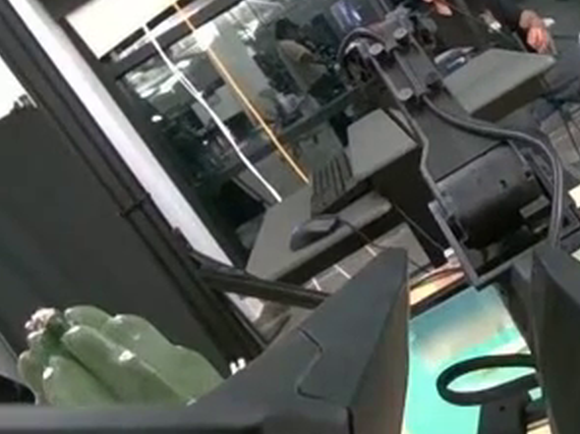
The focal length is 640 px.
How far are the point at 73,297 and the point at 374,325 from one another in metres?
3.452

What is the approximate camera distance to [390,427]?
0.081m

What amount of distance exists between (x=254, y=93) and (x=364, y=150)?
2.449m

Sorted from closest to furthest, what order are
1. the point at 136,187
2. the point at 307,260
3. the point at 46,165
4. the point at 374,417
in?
the point at 374,417
the point at 136,187
the point at 307,260
the point at 46,165

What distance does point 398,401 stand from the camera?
8.6cm

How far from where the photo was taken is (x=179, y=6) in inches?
145.51

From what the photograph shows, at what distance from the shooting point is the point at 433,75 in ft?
1.617

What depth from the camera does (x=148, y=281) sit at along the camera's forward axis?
140.94 inches

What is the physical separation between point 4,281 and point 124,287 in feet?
1.723

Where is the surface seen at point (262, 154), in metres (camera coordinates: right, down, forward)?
(-0.146, -0.379, 3.890)

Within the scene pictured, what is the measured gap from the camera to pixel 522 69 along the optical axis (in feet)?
4.071

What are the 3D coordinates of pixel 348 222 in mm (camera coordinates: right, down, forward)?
(123, 11, 1294)

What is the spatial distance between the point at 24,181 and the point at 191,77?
1.026m

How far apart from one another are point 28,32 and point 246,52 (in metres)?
3.004

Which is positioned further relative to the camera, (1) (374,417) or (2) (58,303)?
(2) (58,303)

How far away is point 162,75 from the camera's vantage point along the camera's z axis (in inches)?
159.99

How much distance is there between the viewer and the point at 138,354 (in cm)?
28.0

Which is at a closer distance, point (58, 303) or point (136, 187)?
point (136, 187)

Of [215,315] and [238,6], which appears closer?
[215,315]

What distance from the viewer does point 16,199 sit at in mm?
3424

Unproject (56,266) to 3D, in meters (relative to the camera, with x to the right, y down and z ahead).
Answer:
(-1.095, 0.225, 3.375)

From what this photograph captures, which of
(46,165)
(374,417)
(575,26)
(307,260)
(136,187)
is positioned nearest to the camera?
(374,417)

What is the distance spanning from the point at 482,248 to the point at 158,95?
3875 millimetres
